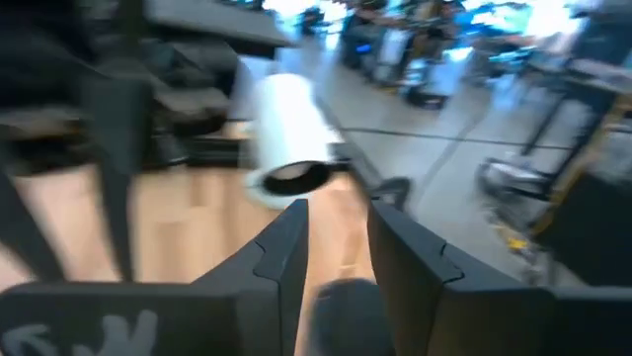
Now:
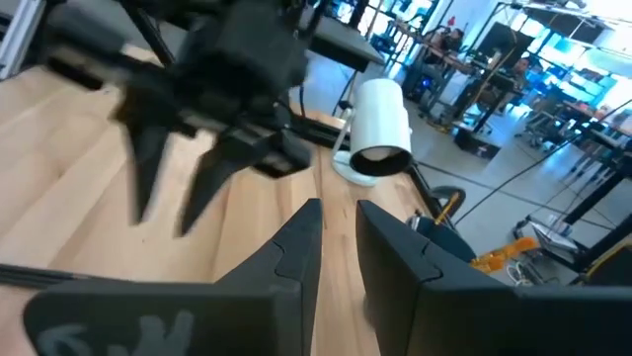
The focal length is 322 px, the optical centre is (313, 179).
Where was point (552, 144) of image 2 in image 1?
[495, 80]
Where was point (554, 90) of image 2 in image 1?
[483, 28]
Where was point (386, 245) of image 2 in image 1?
on the gripper
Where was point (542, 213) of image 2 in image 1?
[501, 150]
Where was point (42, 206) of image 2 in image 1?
out of view
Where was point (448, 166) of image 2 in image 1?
[406, 127]
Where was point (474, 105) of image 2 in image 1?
[415, 59]
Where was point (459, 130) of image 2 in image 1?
[407, 87]
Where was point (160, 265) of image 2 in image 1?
out of view
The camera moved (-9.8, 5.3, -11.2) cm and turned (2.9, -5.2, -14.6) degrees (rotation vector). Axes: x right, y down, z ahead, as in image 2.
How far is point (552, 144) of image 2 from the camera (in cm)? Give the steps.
Match in image 1: (495, 80)
Lens distortion: small
Without the rotation = (495, 80) rotated by (-2.9, 5.2, 14.6) degrees = (552, 147)
Shift in y = 147 - 144 = 3 px, too small to triangulate
Estimated depth ~ 458.4 cm
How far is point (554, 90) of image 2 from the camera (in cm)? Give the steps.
Match in image 1: (483, 28)
Lens distortion: small
Without the rotation = (483, 28) rotated by (-2.9, 5.2, 14.6) degrees = (551, 92)
Shift in x = 551 - 554 = -3 px, too small to triangulate
Estimated depth ~ 445.5 cm
